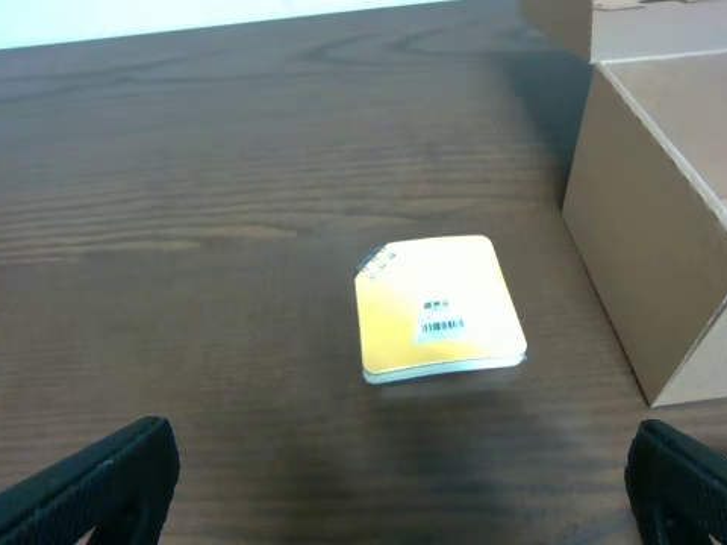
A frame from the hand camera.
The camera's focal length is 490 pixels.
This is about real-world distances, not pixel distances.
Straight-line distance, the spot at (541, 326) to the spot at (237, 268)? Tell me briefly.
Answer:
roughly 180 millimetres
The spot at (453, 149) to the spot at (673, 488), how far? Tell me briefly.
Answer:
Close to 313 millimetres.
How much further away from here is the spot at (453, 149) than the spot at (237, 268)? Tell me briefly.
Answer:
By about 57 millimetres.
